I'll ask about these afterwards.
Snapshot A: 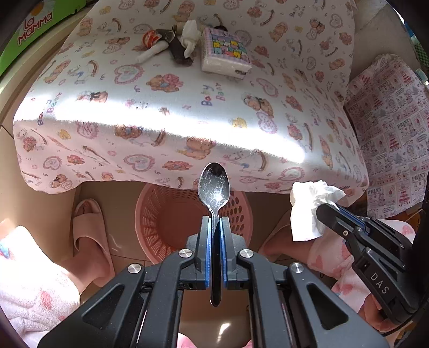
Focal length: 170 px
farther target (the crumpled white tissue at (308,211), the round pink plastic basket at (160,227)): round pink plastic basket
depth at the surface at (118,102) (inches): 4.3
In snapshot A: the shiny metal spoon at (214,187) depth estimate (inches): 5.2
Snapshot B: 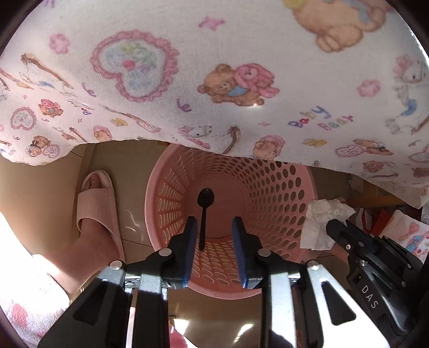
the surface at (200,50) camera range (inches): 1.6
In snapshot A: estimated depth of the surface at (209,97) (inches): 5.6
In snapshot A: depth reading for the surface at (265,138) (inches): 5.8
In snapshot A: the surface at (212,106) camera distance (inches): 5.5
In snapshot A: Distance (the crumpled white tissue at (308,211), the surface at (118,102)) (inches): 7.7
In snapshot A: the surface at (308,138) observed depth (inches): 6.8
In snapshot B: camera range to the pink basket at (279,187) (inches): 11.5
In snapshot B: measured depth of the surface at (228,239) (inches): 15.0
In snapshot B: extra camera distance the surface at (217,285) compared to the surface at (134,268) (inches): 4.6
